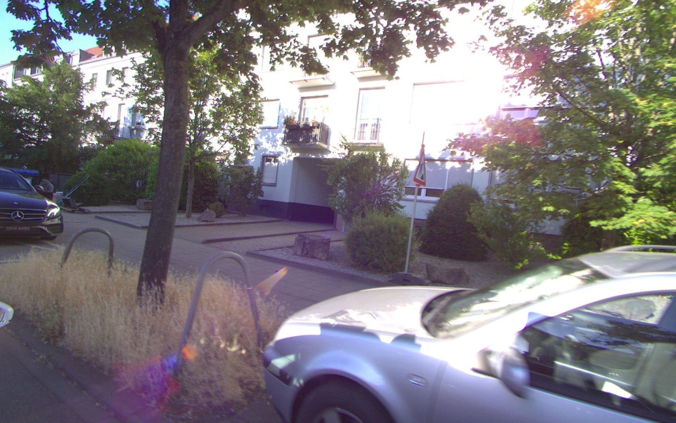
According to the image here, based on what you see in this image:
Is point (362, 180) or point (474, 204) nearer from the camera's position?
point (362, 180)

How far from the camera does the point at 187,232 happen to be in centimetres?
1147

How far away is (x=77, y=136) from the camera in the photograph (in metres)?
20.4

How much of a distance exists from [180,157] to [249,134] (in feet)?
39.8

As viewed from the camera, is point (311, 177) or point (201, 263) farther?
point (311, 177)

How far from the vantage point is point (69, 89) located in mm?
21543

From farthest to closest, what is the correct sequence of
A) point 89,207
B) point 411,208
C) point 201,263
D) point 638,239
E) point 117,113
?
point 117,113 > point 89,207 > point 411,208 > point 638,239 > point 201,263

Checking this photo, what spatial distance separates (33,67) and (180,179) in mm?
4185

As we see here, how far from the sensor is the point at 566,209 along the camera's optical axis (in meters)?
6.67

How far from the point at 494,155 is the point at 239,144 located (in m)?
9.74

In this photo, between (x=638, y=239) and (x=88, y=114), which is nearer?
(x=638, y=239)

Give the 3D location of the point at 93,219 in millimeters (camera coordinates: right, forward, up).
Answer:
(-8874, 12507, 60)

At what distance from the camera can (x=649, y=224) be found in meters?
5.30

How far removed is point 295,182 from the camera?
18.1 meters

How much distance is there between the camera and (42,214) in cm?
712

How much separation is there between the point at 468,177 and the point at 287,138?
8.68 metres

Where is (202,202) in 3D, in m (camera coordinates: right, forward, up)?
(-7.34, 18.61, 0.96)

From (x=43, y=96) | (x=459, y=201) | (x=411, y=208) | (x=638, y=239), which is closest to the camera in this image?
(x=638, y=239)

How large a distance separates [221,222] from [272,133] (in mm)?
6140

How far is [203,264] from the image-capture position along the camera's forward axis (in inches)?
280

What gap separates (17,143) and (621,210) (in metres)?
27.2

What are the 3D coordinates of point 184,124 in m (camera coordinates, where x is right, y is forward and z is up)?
(-1.76, 3.94, 1.06)

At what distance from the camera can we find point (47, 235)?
7.26 m
